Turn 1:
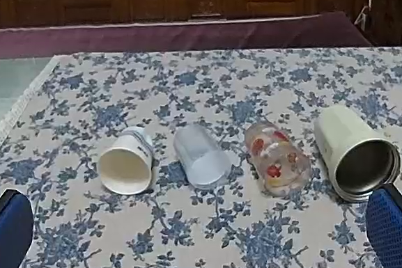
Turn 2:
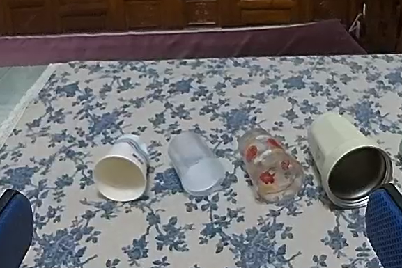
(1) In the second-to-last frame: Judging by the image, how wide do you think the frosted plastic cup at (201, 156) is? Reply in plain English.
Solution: To fit around the frosted plastic cup at (201, 156), the fingers should spread 5.8 cm.
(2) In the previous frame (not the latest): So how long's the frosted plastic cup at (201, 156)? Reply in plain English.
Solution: At its longest, the frosted plastic cup at (201, 156) measures roughly 9.3 cm.
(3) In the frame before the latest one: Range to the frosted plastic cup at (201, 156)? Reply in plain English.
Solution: The photo places the frosted plastic cup at (201, 156) at a depth of 55.5 cm.
